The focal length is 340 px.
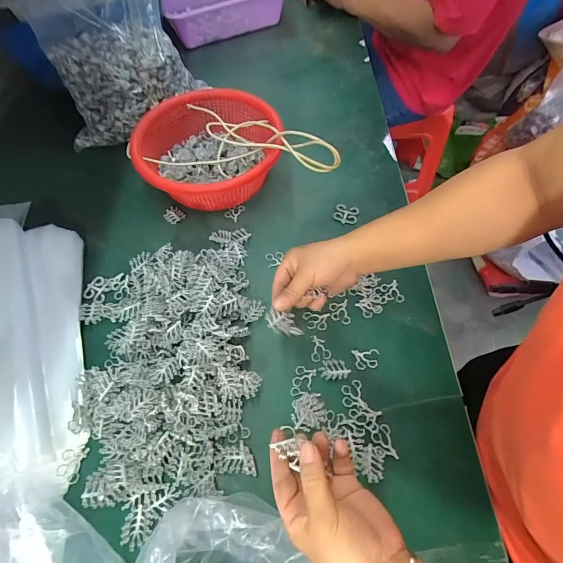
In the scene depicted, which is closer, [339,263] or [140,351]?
[339,263]

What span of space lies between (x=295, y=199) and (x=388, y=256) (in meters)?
0.243

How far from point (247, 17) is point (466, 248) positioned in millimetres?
714

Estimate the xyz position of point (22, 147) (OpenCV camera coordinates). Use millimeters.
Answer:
(-475, -246, 606)

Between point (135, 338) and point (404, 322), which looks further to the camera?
point (404, 322)

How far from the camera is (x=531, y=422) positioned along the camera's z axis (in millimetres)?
226

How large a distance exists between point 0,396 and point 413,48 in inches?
40.22

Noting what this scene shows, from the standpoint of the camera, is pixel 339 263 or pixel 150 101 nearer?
pixel 339 263

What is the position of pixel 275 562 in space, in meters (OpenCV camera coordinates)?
(-0.006, 0.254, 0.301)

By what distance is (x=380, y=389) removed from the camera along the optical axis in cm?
40.3

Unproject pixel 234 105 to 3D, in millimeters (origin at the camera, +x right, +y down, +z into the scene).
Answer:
(-79, -293, 558)

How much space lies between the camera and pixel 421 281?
46.9cm

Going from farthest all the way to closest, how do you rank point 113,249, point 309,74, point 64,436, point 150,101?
1. point 309,74
2. point 150,101
3. point 113,249
4. point 64,436

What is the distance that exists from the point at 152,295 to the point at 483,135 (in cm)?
145.7

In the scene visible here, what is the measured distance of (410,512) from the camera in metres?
0.342

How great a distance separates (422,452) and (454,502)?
52 mm

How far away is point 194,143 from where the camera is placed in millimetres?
562

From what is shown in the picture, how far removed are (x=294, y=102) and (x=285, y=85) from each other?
0.060m

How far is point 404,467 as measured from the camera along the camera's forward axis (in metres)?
0.362

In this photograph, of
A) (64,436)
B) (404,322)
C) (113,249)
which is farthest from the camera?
(113,249)

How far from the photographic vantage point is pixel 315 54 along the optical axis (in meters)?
0.716

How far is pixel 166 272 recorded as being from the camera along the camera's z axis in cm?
44.8

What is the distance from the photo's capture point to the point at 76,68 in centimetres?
54.5
